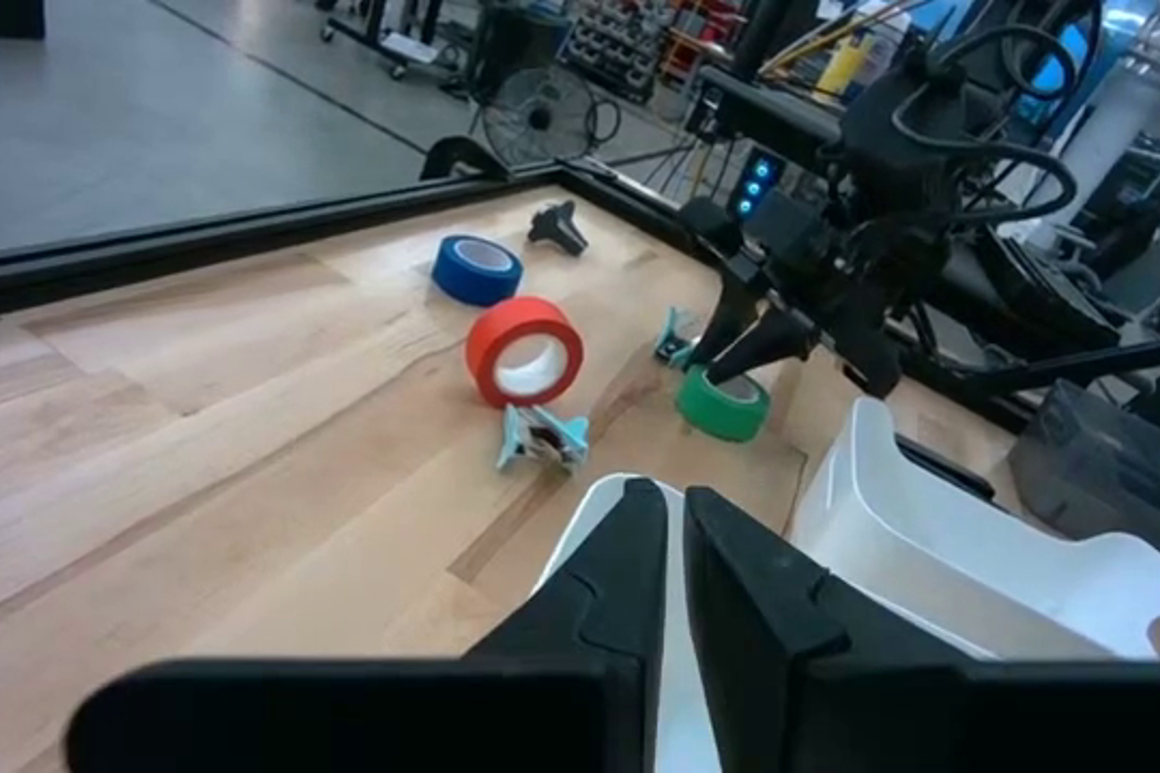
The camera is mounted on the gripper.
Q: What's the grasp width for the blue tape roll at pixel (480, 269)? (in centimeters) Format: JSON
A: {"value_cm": 5.6}
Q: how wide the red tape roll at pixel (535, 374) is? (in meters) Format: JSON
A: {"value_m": 0.057}
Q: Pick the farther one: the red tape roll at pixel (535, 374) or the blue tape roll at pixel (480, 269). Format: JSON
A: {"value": "blue tape roll"}
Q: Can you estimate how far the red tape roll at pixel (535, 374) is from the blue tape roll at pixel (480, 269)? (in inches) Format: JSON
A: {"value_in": 4.2}
